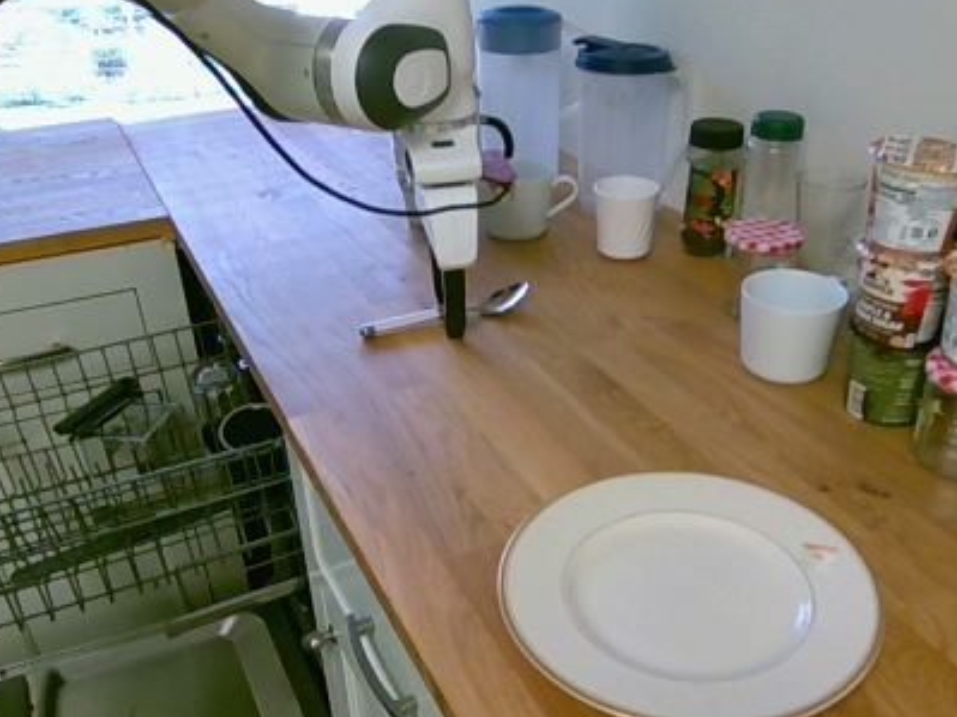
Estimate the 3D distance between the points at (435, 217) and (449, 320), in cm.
13.3
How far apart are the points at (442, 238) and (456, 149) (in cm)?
8.2
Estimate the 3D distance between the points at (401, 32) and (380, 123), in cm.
7.4
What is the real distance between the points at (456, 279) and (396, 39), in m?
0.239
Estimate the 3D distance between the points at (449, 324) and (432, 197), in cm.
15.2
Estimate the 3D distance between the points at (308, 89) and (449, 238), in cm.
17.4
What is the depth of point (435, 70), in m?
0.803
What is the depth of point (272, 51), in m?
0.801
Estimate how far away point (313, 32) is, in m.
0.784
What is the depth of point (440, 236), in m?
0.863
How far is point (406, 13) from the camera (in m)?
0.790
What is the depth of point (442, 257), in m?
0.873
